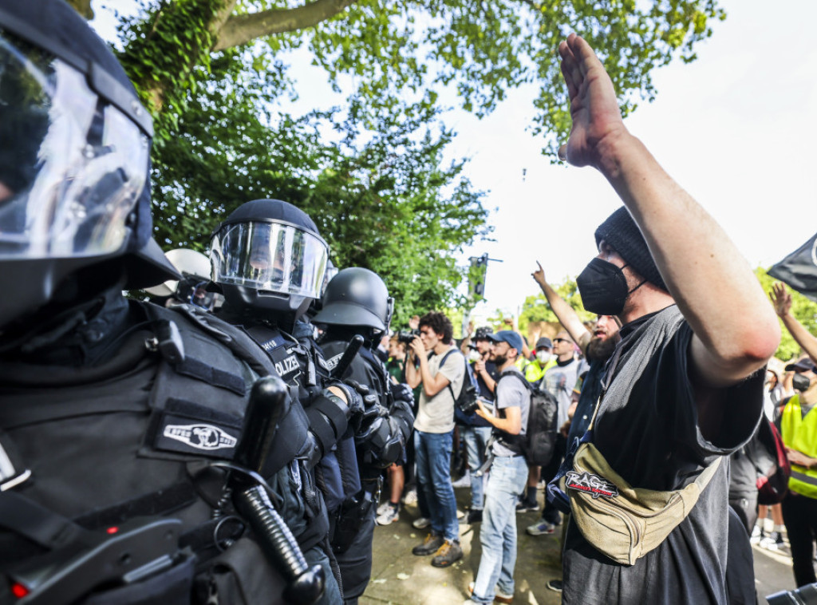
Can u tell how long the black backpack at [538, 425] is
(in metres) Round it. Leave out the unit.
0.4
what length is the photographer at [436, 432]
(in metres) Round it. Leave out the unit.
1.5
Looking at the black backpack at [538, 425], how wide is it? (in metres) Round it. Leave out the unit.
0.3
